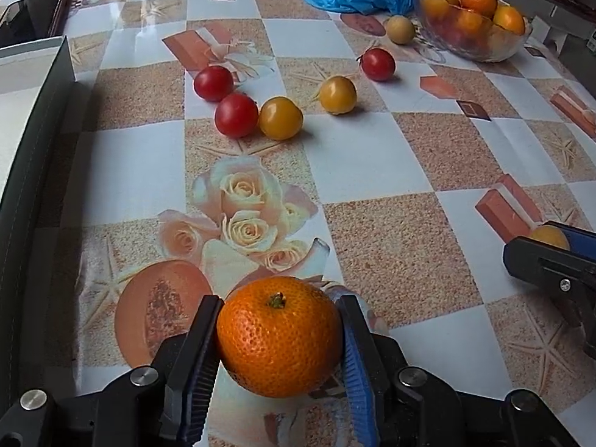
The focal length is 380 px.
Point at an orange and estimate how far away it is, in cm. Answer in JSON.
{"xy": [281, 335], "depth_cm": 9.1}
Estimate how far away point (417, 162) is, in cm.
20.5
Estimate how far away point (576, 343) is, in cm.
14.3
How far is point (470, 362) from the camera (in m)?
0.137
